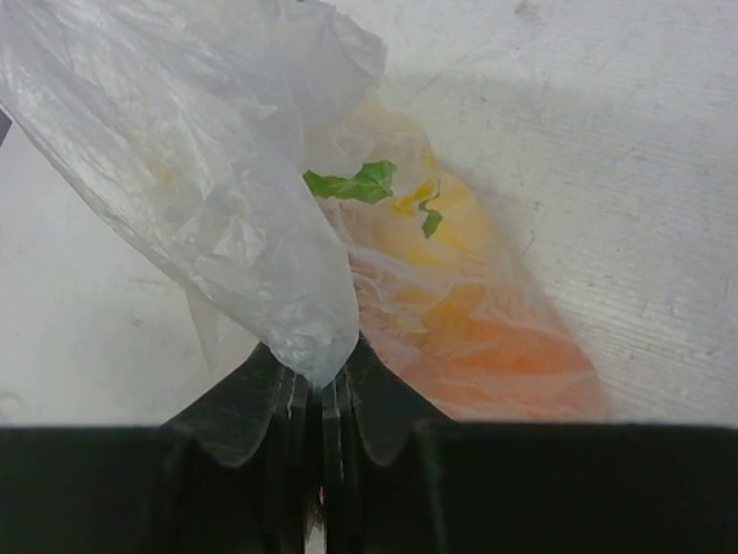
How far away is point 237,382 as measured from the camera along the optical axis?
95mm

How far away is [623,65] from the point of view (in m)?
0.36

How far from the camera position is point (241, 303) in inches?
4.36

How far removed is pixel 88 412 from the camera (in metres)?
0.46

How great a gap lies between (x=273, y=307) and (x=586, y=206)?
0.914 feet

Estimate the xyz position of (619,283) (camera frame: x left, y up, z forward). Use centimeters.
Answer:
(-13.2, -0.3, 33.1)

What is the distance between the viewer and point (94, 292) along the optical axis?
0.48 metres

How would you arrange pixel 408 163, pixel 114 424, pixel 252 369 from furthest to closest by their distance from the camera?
pixel 114 424 → pixel 408 163 → pixel 252 369

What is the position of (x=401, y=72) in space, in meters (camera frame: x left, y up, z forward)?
(-0.022, 0.143, 0.419)

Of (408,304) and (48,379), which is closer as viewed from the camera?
(408,304)

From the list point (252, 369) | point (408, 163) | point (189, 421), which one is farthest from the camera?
point (408, 163)

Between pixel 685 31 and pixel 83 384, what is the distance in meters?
0.48

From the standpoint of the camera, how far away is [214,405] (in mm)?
86

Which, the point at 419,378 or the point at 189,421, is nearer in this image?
the point at 189,421

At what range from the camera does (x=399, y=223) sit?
352 millimetres

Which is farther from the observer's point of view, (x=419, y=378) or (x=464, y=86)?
(x=464, y=86)

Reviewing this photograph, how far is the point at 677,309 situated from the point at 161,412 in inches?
13.16

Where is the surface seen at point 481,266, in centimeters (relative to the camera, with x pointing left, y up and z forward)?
(-6.1, 0.6, 34.0)

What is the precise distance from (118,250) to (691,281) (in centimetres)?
40.6

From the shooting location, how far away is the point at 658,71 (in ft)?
1.15

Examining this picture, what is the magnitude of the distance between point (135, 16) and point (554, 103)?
0.985 feet

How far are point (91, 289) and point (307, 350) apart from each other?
0.44 m

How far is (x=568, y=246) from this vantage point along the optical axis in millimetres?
346
